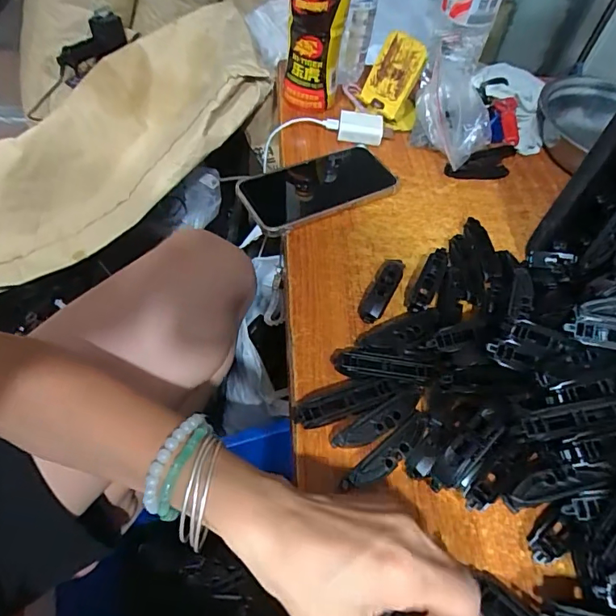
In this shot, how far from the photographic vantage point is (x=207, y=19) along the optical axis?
0.732 m

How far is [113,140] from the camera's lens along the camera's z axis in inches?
29.11

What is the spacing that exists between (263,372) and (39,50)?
43.96 inches

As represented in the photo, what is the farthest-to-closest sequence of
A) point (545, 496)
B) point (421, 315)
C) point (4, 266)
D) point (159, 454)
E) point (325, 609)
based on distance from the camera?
point (4, 266)
point (421, 315)
point (545, 496)
point (159, 454)
point (325, 609)

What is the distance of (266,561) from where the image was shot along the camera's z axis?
0.772ft

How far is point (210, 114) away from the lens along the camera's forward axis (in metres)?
0.667

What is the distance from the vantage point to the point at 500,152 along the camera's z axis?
55.7cm

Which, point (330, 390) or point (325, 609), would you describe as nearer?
point (325, 609)

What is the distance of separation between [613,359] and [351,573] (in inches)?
9.59

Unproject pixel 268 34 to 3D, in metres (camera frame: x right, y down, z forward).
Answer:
(-0.079, -0.552, 0.885)

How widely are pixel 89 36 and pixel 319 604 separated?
1.383m

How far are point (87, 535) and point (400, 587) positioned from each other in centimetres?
31.7

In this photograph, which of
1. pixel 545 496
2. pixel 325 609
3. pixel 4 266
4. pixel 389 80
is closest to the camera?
pixel 325 609

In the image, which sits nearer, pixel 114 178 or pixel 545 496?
pixel 545 496

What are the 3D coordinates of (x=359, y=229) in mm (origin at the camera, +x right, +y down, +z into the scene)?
(54, -82, 468)

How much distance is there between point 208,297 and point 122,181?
46.0 centimetres

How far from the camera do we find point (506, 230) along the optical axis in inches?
19.41

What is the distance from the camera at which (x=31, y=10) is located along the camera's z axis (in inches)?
46.50

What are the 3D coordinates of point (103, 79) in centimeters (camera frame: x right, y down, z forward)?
(-33.4, -37.5, 72.6)

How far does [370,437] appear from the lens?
0.336 m

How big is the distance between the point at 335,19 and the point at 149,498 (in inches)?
19.03

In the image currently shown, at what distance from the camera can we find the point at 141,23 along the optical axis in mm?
1252
